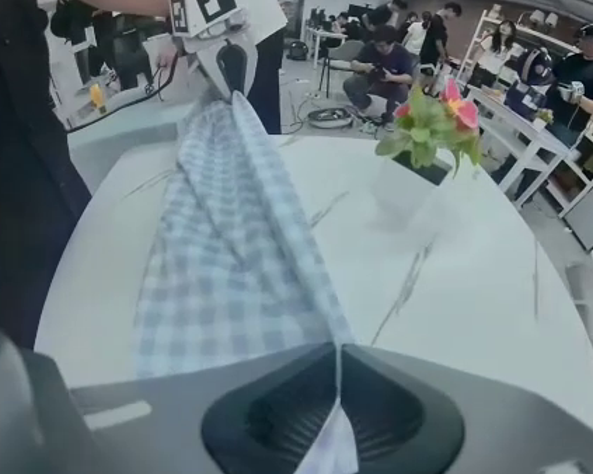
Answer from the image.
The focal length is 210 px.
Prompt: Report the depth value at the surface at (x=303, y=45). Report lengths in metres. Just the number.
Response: 3.836

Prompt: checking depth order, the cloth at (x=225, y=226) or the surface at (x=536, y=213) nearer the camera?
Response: cloth at (x=225, y=226)

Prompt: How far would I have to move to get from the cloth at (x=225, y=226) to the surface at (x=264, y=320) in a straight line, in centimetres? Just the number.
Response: 10.5

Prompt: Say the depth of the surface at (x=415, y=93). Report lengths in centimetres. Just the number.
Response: 15.8

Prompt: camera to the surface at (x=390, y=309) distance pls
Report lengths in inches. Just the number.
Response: 6.9

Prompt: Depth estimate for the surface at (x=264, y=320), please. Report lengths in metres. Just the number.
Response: 0.160

